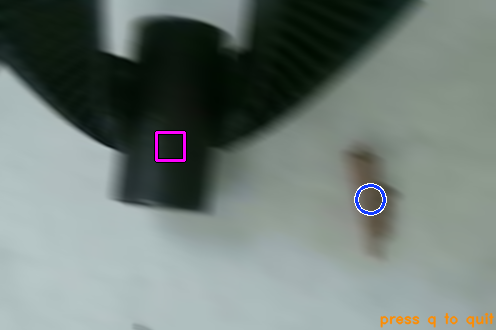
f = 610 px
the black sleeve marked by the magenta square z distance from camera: 0.114 m
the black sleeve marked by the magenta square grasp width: 0.018 m
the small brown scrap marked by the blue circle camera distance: 0.121 m
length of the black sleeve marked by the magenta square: 0.036 m
